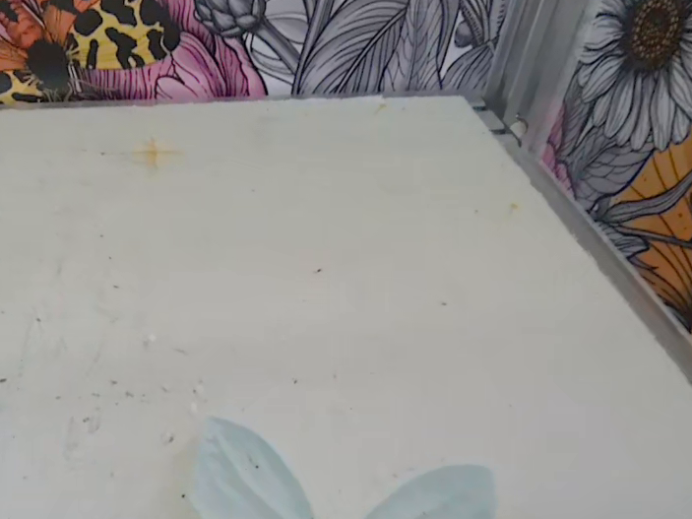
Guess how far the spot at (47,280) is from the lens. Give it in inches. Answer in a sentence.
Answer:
That's 10.6 inches.
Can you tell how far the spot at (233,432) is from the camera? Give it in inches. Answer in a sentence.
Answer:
That's 8.9 inches.
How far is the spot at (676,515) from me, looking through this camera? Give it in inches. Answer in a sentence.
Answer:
I'd say 9.2 inches.
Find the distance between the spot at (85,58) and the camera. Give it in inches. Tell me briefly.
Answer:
Looks like 16.0 inches.
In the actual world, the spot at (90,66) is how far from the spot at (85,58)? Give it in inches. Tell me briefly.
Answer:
About 0.2 inches apart.
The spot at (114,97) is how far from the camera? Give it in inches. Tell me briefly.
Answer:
16.9 inches or so.
